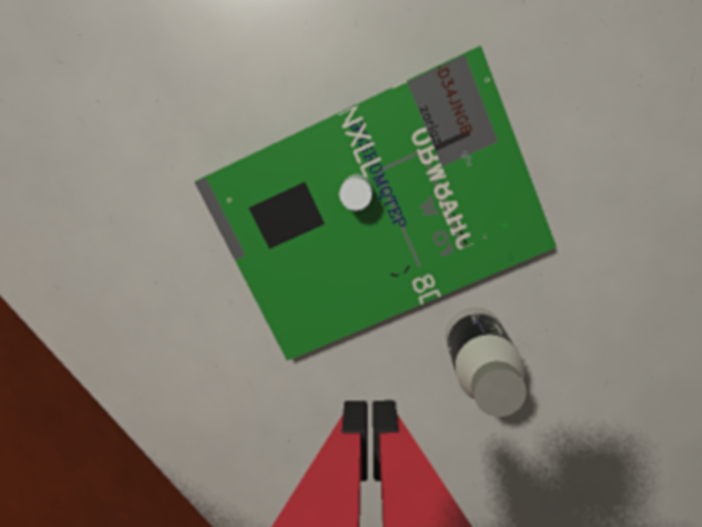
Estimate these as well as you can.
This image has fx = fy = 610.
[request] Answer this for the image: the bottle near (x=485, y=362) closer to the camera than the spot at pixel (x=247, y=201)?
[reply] Yes.
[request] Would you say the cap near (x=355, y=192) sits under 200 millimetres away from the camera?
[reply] No.
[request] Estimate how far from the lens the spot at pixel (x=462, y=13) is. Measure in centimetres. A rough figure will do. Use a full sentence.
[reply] Relative to the camera, the spot at pixel (x=462, y=13) sits at a depth of 40 centimetres.
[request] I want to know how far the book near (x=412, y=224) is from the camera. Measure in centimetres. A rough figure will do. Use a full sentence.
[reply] The book near (x=412, y=224) sits 42 centimetres from the camera.
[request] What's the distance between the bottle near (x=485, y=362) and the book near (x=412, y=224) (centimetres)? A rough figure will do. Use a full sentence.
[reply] Taking depth into account, the bottle near (x=485, y=362) and the book near (x=412, y=224) are 11 centimetres apart.
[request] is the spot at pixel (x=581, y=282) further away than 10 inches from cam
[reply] Yes.
